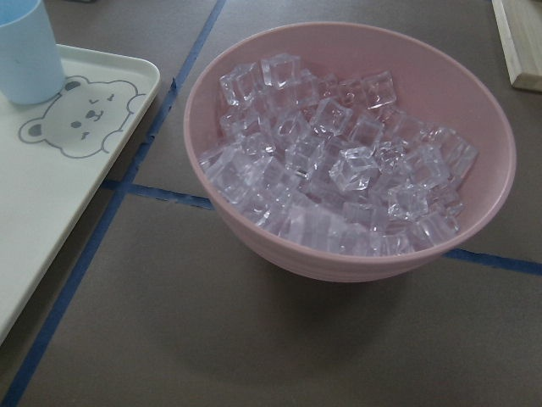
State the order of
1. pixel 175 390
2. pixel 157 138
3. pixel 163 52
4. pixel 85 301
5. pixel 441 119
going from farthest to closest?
pixel 163 52 > pixel 157 138 > pixel 441 119 > pixel 85 301 > pixel 175 390

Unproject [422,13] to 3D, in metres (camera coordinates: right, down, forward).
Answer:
(0.188, -0.239, 0.489)

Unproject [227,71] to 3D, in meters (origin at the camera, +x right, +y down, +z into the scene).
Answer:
(-0.031, -0.096, 0.281)

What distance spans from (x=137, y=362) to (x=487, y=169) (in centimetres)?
25.4

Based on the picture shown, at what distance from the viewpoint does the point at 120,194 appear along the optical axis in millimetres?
321

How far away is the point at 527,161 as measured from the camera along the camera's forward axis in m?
0.36

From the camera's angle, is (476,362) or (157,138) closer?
(476,362)

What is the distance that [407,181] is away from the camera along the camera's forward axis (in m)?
0.27

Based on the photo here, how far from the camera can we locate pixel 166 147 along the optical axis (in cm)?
35.1

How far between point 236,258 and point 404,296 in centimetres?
12.4

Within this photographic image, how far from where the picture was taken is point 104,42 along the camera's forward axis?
43.3cm

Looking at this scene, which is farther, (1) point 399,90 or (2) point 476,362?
(1) point 399,90

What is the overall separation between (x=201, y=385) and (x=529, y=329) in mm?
224

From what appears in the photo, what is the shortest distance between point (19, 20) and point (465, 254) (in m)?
0.39

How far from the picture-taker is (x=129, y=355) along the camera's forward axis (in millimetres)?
252

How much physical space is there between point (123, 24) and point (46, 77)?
13.7 cm

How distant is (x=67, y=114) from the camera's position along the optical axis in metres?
0.37

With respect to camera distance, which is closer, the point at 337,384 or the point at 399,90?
the point at 337,384

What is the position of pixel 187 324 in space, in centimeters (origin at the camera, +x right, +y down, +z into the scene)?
(-5.6, 7.9, 26.4)

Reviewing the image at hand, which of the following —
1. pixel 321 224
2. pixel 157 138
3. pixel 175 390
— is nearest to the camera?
pixel 321 224

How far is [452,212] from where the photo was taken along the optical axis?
0.25m

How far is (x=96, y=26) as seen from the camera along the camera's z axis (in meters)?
0.45

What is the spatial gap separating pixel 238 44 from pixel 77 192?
174 millimetres
